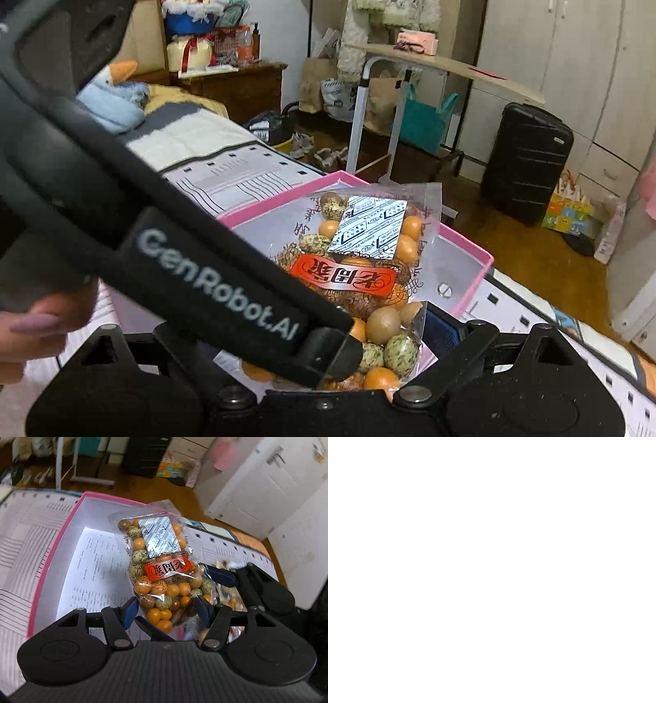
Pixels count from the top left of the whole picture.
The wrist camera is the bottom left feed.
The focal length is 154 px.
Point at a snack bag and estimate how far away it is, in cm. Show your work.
Location: (161, 567)
Edge pixels: (131, 583), (194, 557)
Apparent size = sqrt((194 - 131)**2 + (583 - 557)**2) = 68 px
True size ~ 7.2 cm
Distance = focal length * true size / apparent size = 154 * 7.2 / 68 = 16.3 cm
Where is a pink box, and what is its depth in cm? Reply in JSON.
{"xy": [61, 535], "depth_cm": 20.3}
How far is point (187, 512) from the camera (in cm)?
132.7
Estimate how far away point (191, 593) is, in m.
0.155
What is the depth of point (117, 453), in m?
1.189
